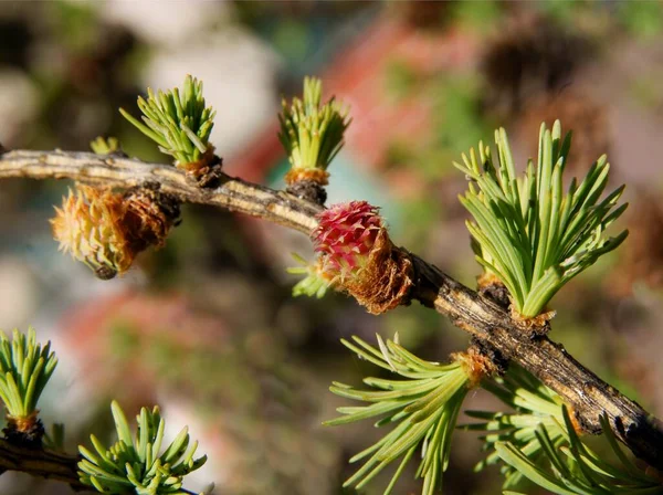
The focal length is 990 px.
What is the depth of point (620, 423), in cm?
9.6
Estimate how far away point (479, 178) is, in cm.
9.3
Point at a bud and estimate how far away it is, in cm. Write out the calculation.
Position in the image: (112, 225)
Endpoints: (53, 234), (178, 214)
Apparent size = sqrt((178 - 53)**2 + (234 - 214)**2) = 127 px
Actual size ~ 1.4 cm
Depth = focal length * actual size / apparent size = 990 * 1.4 / 127 = 10.9 cm
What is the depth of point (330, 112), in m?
0.11
